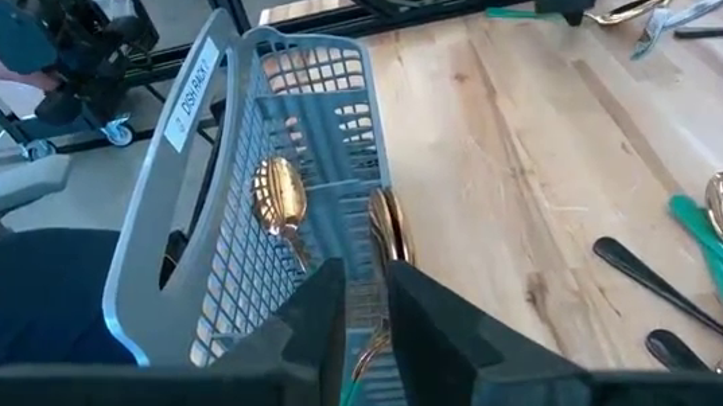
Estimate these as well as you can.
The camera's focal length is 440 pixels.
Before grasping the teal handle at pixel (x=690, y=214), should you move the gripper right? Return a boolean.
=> True
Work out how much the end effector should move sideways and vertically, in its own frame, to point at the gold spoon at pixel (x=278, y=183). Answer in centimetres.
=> It's 4.1 cm left and 2.8 cm down.
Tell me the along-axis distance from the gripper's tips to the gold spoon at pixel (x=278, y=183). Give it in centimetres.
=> 16.1 cm in the pointing direction.
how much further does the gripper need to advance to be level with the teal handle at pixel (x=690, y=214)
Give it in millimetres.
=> 201 mm ahead.
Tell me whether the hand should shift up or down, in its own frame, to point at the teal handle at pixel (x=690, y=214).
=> You'd move down.
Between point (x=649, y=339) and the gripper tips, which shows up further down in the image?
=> In the image, point (x=649, y=339) appears further down.
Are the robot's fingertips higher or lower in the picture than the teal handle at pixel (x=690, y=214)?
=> In the picture, the robot's fingertips appear lower than the teal handle at pixel (x=690, y=214).
